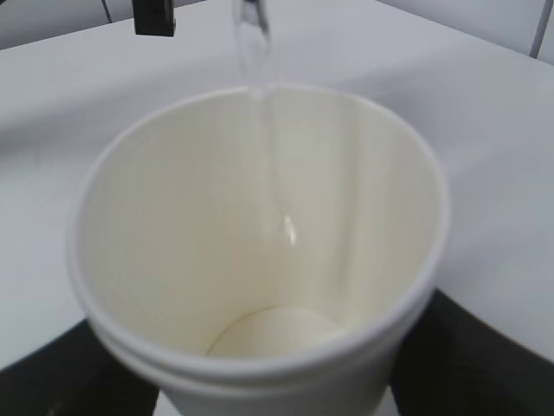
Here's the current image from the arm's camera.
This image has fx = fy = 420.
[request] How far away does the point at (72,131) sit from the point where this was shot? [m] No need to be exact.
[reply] It's roughly 0.39 m from the lens.
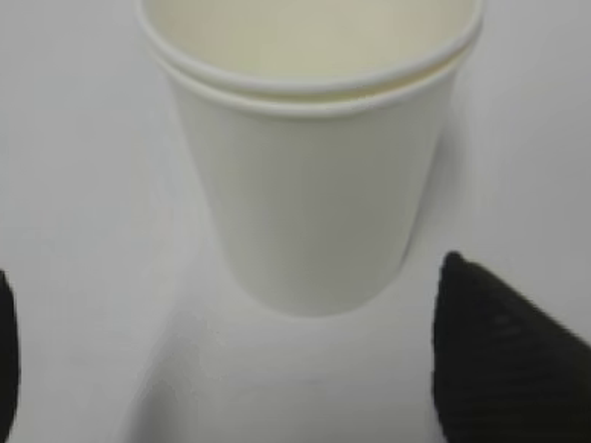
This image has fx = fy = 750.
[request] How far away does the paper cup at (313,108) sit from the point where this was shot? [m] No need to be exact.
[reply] It's roughly 0.14 m from the lens.
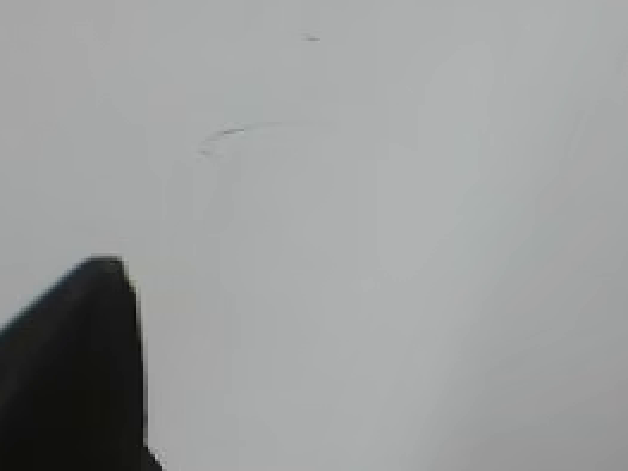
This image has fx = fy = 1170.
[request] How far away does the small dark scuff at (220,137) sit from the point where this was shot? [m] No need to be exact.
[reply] It's roughly 0.40 m from the lens.
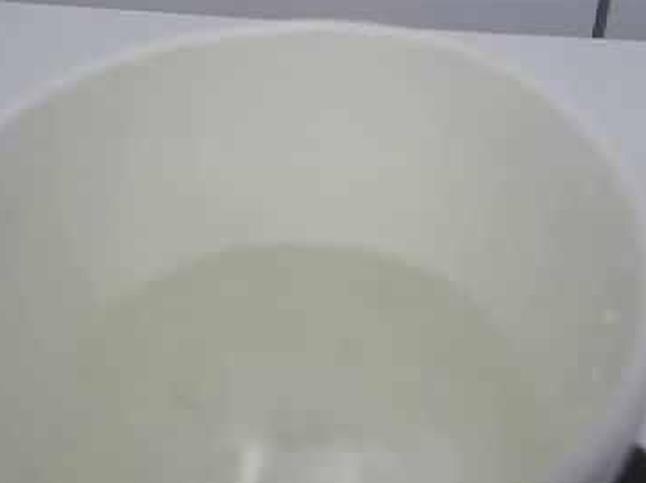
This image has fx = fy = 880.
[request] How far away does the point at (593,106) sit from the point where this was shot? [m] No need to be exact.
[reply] It's roughly 0.26 m from the lens.
